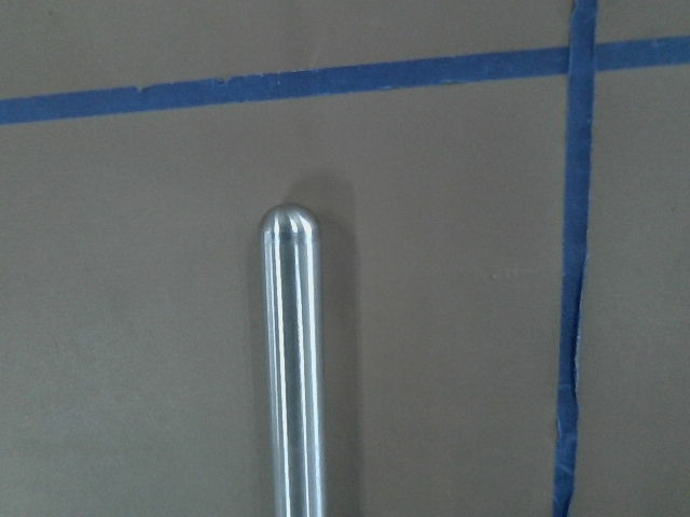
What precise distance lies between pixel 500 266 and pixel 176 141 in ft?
0.462

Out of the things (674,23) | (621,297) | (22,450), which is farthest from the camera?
(22,450)

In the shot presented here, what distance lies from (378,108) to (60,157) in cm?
13.1

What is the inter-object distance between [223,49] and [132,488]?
214 millimetres

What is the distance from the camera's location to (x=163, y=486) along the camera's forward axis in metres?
0.251

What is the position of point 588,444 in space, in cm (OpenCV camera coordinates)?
(11.0, 8.3, 22.8)

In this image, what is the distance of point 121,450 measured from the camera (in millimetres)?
246

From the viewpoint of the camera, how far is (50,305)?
0.225 m

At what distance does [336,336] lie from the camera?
220 mm

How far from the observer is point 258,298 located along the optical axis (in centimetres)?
21.8

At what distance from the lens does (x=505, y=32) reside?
182mm

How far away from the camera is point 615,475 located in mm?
230

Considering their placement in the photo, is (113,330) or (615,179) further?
(113,330)

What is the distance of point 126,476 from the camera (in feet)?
0.823

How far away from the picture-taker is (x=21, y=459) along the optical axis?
0.826ft

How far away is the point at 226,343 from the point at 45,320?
0.084m

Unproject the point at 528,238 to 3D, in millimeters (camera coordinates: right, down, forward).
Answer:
(74, -9, 203)

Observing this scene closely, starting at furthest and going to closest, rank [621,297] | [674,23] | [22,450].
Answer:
1. [22,450]
2. [621,297]
3. [674,23]

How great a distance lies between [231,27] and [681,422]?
0.251 meters

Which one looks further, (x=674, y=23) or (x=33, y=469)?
(x=33, y=469)

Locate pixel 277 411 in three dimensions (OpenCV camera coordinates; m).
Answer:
(-0.030, 0.068, 0.225)

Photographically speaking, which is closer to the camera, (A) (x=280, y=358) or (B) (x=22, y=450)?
(A) (x=280, y=358)

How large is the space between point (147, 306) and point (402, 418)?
12.6cm
